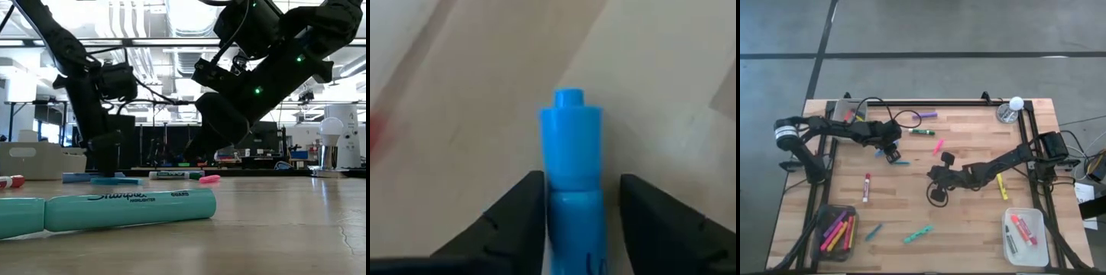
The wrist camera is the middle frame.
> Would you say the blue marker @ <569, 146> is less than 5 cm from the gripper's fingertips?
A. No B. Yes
B. Yes
